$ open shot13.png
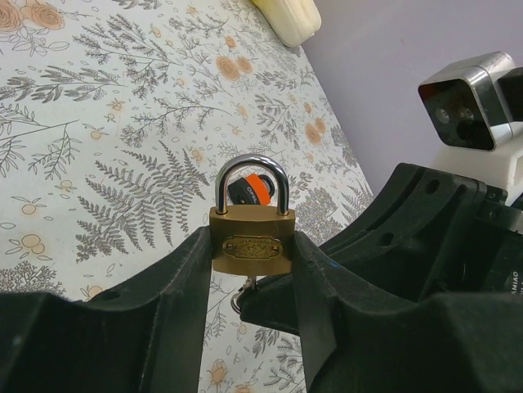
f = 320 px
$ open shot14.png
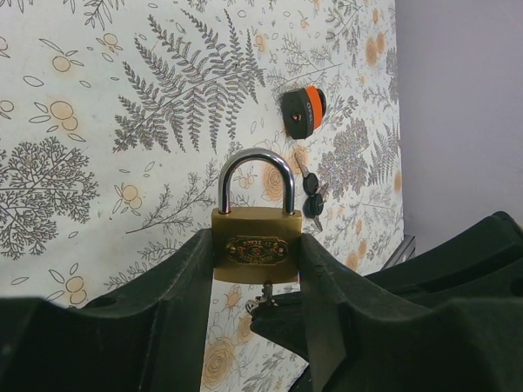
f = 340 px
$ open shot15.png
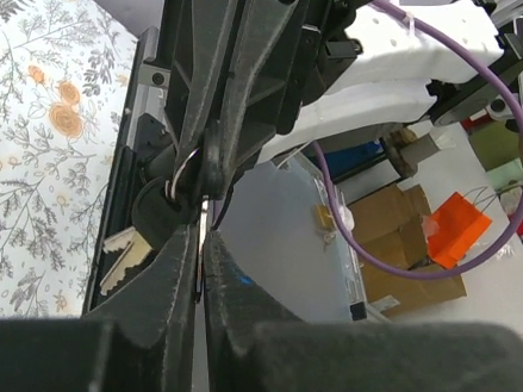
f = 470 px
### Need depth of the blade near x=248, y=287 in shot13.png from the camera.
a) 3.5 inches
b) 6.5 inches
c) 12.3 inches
b) 6.5 inches

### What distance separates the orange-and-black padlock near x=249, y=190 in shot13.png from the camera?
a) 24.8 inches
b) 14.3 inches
b) 14.3 inches

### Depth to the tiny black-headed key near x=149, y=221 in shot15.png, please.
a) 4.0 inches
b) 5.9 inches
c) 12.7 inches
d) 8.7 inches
b) 5.9 inches

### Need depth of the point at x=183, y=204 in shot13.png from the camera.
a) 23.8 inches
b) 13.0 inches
b) 13.0 inches

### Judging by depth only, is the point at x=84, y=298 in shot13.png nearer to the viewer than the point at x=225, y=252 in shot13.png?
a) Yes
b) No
b) No

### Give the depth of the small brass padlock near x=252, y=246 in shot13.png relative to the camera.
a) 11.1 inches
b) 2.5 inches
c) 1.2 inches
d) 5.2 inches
d) 5.2 inches

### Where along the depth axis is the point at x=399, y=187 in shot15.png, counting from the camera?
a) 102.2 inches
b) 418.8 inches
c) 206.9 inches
a) 102.2 inches

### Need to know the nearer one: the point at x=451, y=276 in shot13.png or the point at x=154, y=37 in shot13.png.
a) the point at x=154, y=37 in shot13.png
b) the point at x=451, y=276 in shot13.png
b) the point at x=451, y=276 in shot13.png

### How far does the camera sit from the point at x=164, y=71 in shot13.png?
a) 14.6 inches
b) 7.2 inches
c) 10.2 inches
a) 14.6 inches

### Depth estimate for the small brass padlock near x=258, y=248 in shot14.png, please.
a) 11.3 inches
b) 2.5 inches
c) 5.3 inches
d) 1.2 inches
c) 5.3 inches

